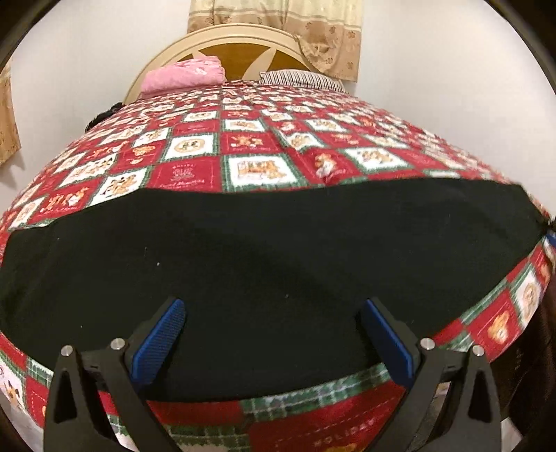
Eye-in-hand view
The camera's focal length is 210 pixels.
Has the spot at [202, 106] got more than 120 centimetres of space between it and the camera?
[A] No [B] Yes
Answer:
A
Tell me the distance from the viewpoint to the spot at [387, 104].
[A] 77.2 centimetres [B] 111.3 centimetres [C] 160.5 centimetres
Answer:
C
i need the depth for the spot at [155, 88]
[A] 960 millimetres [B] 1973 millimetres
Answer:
A
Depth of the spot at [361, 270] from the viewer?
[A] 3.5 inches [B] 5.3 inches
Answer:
B
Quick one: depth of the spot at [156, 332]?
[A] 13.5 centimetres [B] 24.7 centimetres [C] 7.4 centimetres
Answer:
C
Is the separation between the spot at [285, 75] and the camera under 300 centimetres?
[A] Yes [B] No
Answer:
A
